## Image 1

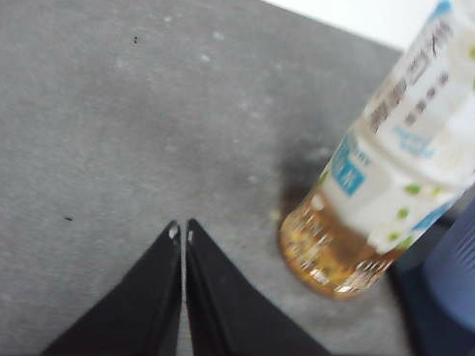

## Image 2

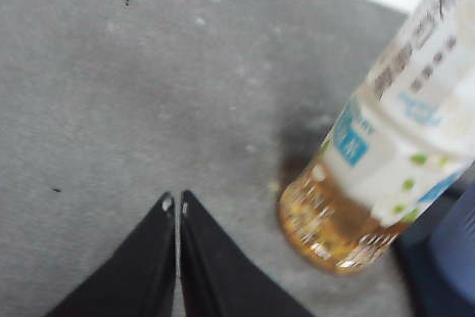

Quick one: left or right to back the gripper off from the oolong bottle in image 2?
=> left
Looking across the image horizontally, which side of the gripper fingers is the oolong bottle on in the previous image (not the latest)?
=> right
